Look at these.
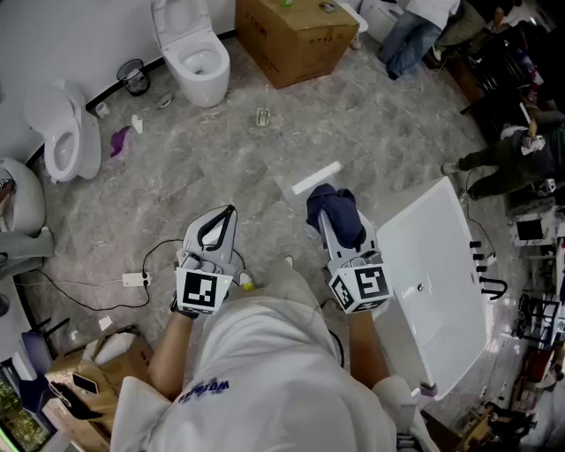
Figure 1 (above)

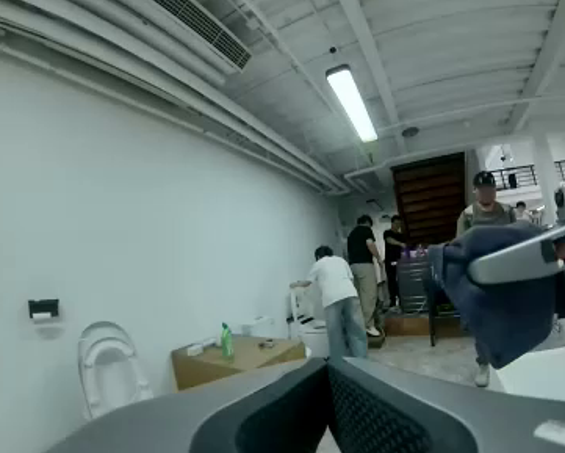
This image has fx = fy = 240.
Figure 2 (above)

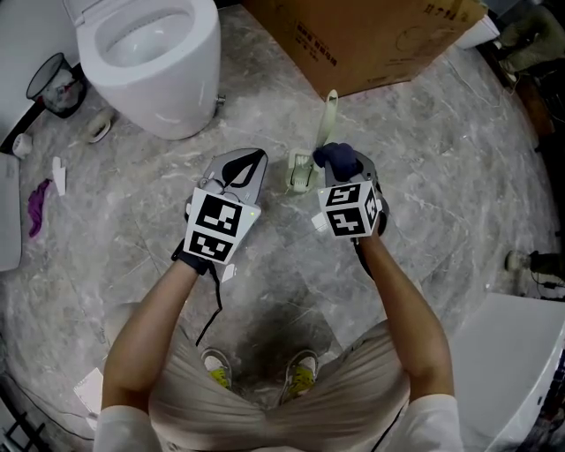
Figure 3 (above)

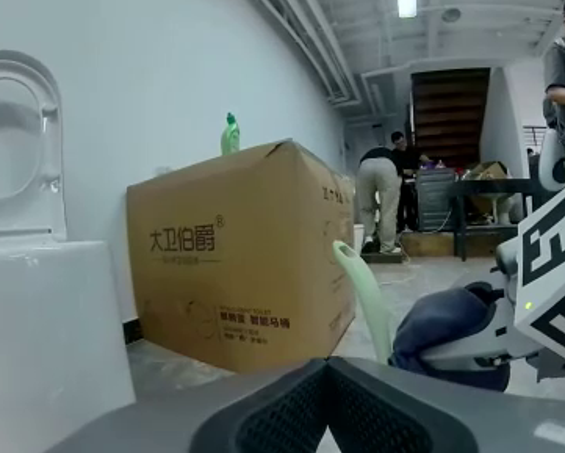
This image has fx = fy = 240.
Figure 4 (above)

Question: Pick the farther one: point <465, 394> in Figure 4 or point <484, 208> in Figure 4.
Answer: point <484, 208> in Figure 4

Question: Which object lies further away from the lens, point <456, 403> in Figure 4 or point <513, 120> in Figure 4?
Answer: point <513, 120> in Figure 4

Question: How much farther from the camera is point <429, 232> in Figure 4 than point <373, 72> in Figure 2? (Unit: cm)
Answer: 95

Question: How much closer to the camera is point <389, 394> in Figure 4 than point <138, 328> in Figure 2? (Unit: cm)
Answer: 135

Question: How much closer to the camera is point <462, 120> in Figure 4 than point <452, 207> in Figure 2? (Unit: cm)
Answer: 63

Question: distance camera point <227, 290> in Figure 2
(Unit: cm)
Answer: 211

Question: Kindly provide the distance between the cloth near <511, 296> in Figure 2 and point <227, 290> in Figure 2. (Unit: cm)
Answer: 216

